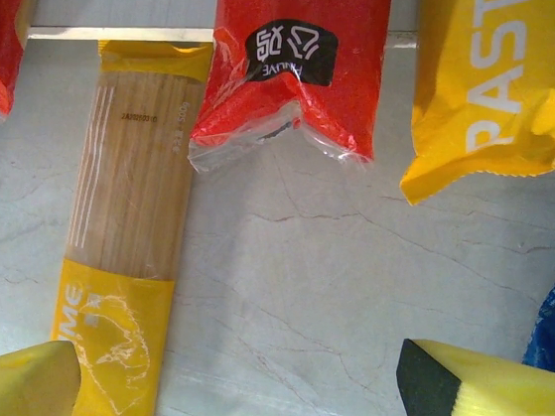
Q: In a swap of the red spaghetti pack @ (298, 60) and the yellow spaghetti pack @ (483, 118), is the red spaghetti pack @ (298, 60)'s trip across the image toward the right or left? Return JSON.
A: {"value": "right"}
Q: Would a small pan to the left move the yellow spaghetti pack @ (483, 118) closer to the edge of the picture? Return JSON.
A: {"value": "yes"}
